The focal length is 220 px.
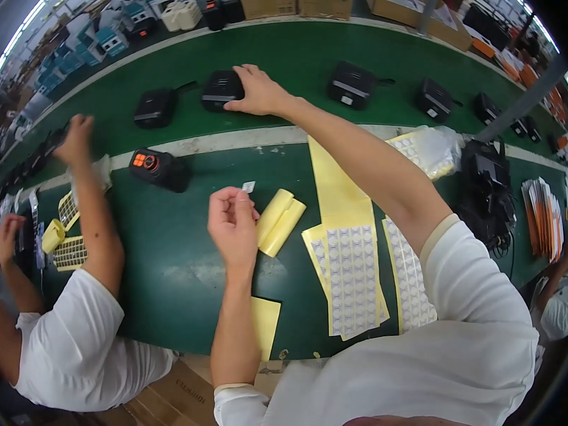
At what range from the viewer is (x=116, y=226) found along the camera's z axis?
36.1cm

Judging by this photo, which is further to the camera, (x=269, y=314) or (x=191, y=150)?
(x=191, y=150)

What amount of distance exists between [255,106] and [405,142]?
11.32 inches

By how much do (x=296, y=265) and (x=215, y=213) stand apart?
6.31 inches

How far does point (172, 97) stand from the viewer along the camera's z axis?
16.04 inches

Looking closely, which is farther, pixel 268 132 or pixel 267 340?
pixel 268 132

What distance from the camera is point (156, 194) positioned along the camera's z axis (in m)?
0.38

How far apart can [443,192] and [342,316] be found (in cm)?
38.8

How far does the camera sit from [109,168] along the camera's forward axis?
15.21 inches

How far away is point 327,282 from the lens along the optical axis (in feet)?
1.14

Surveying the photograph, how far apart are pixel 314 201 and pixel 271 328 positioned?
0.754 feet

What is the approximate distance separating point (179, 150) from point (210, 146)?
0.229 ft

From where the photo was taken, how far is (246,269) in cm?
28.9

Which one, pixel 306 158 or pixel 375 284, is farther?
pixel 306 158

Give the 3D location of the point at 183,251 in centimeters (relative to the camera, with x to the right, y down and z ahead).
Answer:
(-17.9, 7.0, 36.1)

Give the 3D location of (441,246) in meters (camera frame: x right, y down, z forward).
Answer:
(0.159, 0.033, 0.175)

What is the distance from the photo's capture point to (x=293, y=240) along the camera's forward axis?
36.2 cm

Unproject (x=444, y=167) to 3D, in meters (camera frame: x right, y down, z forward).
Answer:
(0.330, -0.091, 0.348)

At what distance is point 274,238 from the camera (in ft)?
1.10

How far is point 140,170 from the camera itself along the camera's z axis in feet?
1.00

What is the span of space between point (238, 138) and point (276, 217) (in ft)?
0.58
